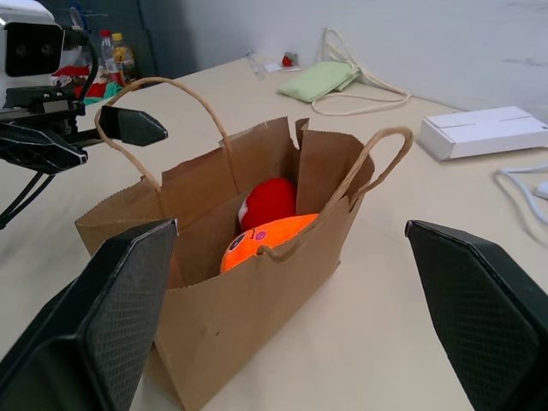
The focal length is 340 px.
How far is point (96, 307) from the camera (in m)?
0.058
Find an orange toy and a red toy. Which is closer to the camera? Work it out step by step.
Orange toy: at (271, 235), depth ≈ 26.0 cm
Red toy: at (271, 201), depth ≈ 29.2 cm
Depths: 26.0 < 29.2
Closer to the camera: orange toy
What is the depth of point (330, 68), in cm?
78.9
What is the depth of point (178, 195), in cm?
24.9
